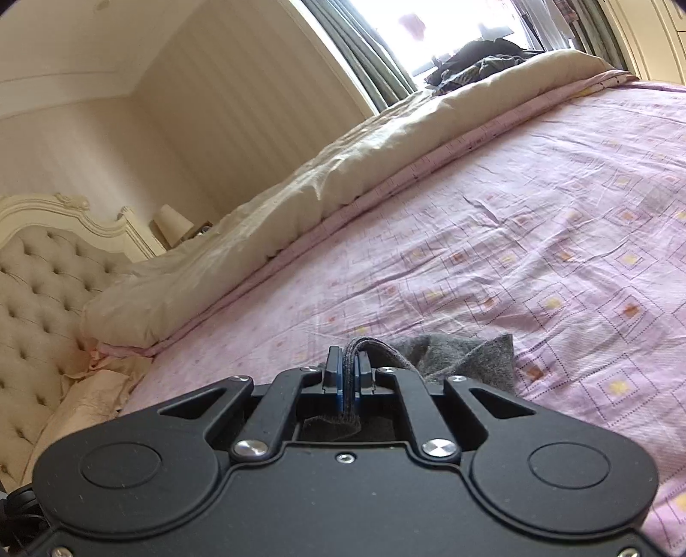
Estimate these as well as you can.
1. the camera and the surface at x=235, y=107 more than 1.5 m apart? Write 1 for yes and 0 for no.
1
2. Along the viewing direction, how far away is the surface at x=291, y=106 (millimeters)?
Roughly 1827 mm.
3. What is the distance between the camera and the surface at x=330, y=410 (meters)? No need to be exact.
The depth is 0.10 m.
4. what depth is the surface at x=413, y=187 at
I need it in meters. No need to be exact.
I'd say 0.56 m.
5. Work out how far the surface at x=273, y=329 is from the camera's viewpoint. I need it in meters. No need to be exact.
0.45 m, roughly.
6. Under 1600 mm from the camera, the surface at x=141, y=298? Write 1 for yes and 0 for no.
1
